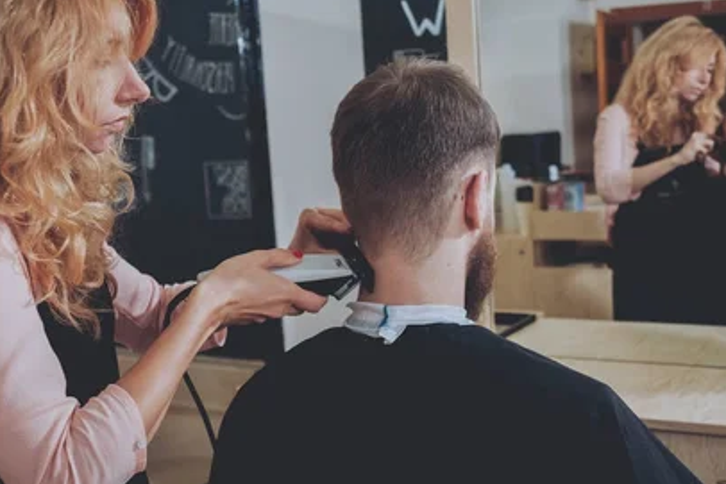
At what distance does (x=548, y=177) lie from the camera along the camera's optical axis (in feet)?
7.36

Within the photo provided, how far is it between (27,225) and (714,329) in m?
1.56

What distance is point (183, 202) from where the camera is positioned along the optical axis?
292 cm

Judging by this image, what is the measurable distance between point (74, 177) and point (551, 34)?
1.29 m

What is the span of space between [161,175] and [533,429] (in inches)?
78.9

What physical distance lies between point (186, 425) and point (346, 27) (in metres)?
1.47

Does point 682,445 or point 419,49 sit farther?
point 419,49

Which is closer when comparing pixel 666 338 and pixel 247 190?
pixel 666 338

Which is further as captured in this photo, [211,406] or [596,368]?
[211,406]

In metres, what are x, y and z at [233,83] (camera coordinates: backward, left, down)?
(-3.02, 0.40, -0.50)

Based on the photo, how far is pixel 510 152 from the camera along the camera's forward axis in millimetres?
2303

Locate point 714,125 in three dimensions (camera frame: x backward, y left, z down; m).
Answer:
(-2.02, -0.75, -0.25)

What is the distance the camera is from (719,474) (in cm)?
173

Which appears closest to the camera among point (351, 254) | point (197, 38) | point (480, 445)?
point (480, 445)

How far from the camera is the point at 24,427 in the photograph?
1.05 metres

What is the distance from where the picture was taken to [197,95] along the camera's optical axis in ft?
9.60

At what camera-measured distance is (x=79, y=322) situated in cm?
128

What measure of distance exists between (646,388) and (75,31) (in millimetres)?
1370

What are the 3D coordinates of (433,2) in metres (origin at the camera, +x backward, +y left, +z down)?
(-3.27, -0.24, -0.82)

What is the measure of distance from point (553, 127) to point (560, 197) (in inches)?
6.5

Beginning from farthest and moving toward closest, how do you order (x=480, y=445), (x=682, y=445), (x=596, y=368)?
(x=596, y=368) > (x=682, y=445) > (x=480, y=445)

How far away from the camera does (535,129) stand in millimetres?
2260

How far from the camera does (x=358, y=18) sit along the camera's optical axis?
3452 millimetres
